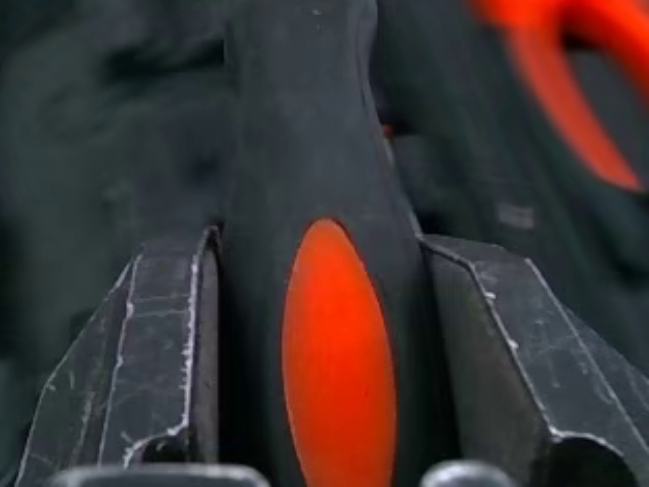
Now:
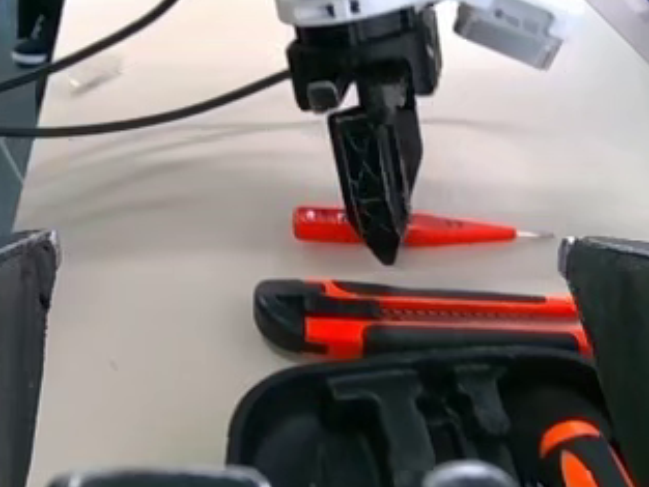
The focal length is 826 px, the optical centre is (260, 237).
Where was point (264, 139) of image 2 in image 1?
out of view
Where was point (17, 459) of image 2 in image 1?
on the gripper
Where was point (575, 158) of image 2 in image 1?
out of view
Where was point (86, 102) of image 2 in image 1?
out of view
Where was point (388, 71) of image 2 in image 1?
out of view
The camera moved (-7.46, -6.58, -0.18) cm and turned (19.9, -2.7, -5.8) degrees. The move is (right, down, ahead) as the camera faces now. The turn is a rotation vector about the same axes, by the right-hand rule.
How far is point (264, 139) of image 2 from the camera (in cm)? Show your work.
Same point in image 1: out of view, so can't triangulate
Depth by eye ~ 44.7 cm
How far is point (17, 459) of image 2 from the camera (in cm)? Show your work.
Same point in image 1: it moves with the camera, so can't triangulate
Depth by eye ~ 8.3 cm
